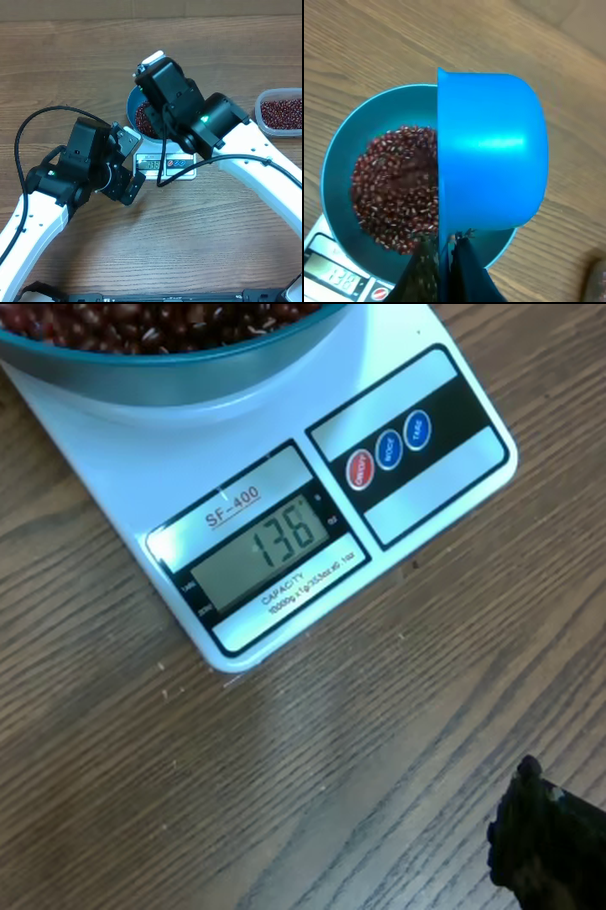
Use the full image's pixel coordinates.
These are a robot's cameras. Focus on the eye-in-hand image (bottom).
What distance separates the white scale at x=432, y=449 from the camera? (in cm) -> 21.9
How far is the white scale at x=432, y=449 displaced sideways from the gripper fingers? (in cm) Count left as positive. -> -7.4
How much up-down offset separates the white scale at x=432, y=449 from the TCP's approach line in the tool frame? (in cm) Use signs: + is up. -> +3.1
